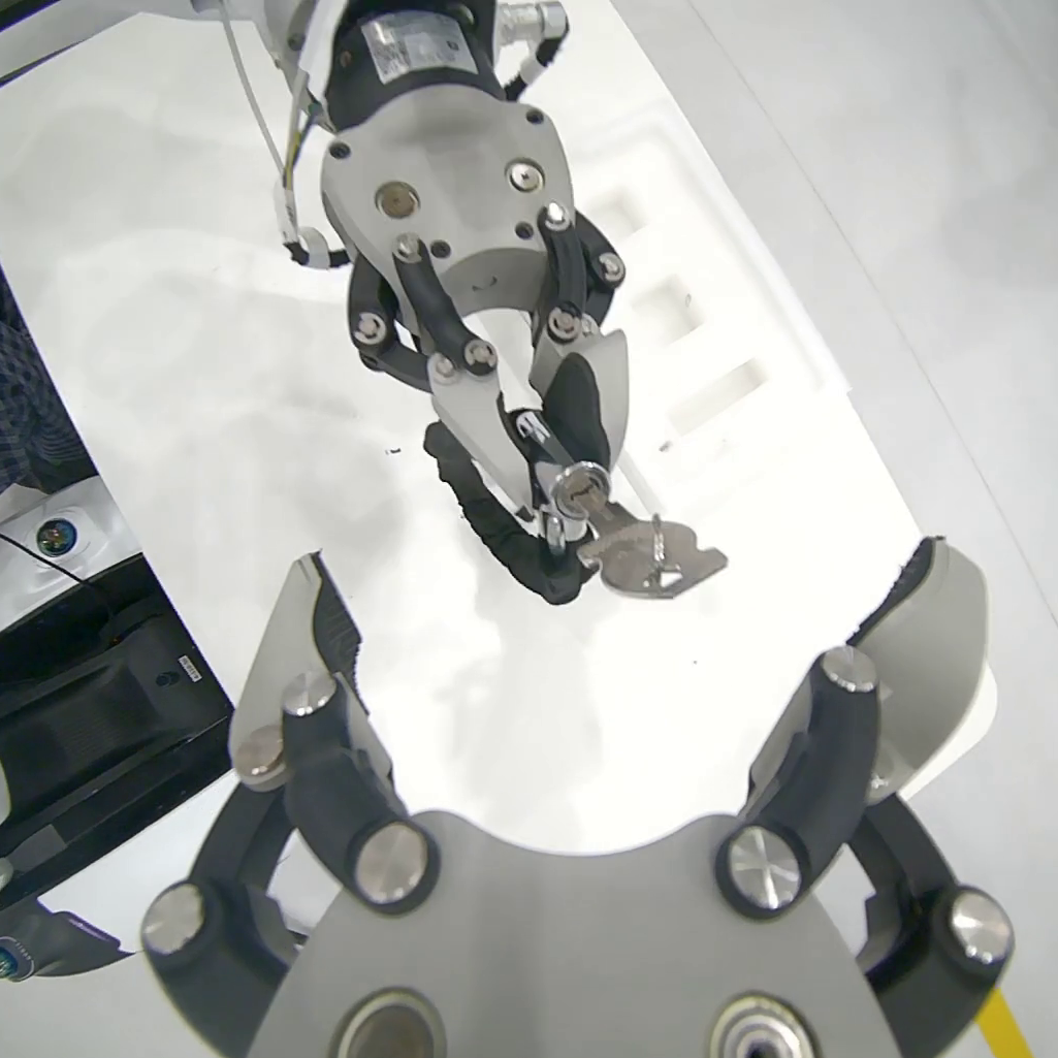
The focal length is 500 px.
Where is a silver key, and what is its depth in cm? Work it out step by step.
Location: (653, 557)
Edge pixels: (594, 540), (710, 576)
Size in the image = √((710 − 594)² + (576 − 540)²) = 121 px
Real size ≈ 3.0 cm
Depth = focal length × real size ÷ size in the image = 500 × 3.0 ÷ 121 = 12.4 cm
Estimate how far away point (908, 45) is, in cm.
119.7
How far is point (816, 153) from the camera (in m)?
1.145
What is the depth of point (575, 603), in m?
0.424
